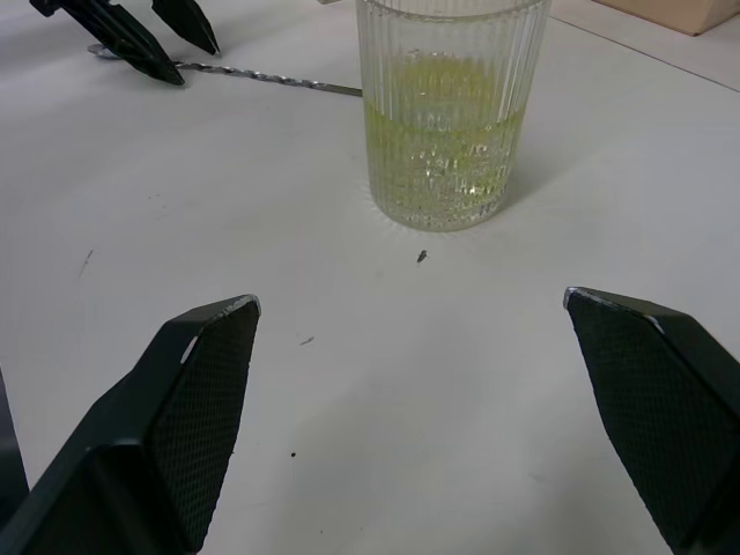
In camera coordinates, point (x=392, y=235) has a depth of 213 mm.
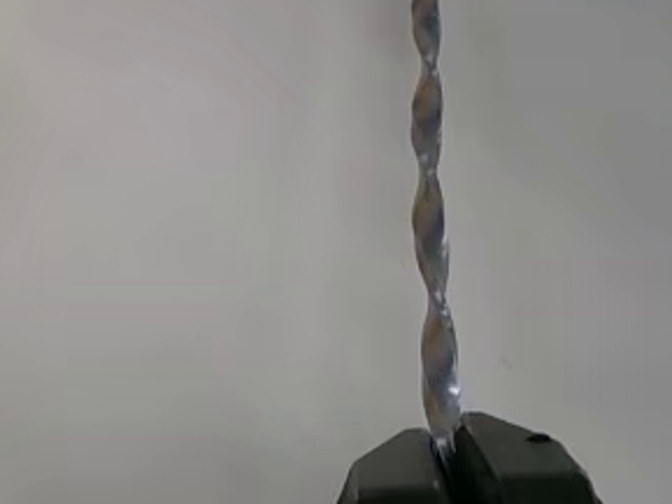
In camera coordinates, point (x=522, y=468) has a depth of 75 mm.
